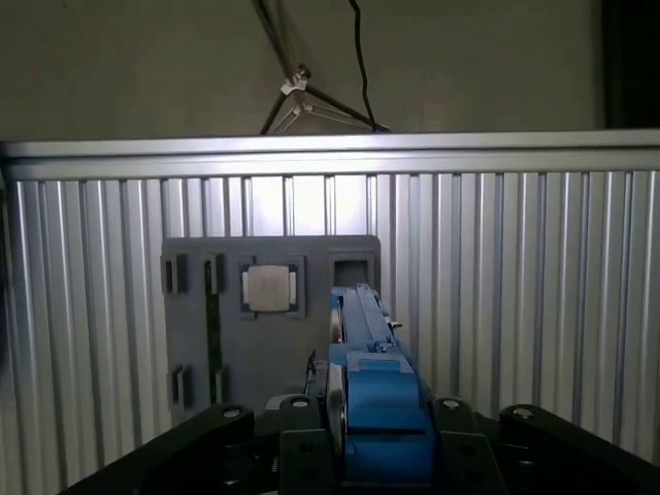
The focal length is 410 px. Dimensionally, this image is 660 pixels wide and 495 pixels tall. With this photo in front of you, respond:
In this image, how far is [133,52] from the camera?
1.172 metres

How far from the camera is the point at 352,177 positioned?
38.5 centimetres

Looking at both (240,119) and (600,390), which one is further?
(240,119)

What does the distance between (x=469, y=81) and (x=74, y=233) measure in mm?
1084

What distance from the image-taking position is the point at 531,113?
1135mm

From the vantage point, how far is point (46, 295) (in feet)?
1.302

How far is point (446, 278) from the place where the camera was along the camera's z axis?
38.9cm

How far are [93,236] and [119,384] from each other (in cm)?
14.6

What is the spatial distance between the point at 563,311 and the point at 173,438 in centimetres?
39.2

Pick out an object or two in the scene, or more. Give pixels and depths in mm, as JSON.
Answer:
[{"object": "disk", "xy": [376, 376], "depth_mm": 116}]

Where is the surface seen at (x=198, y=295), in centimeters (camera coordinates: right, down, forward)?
(-12.3, 4.0, 38.3)

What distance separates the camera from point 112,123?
118.1 centimetres

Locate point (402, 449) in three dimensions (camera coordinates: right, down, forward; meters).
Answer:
(0.019, 0.050, 0.103)

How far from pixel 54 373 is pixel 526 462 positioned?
1.448 feet

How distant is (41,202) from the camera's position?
39.3cm

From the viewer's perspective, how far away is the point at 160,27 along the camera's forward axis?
1.166 meters

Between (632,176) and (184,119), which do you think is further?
(184,119)

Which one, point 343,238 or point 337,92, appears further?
point 337,92
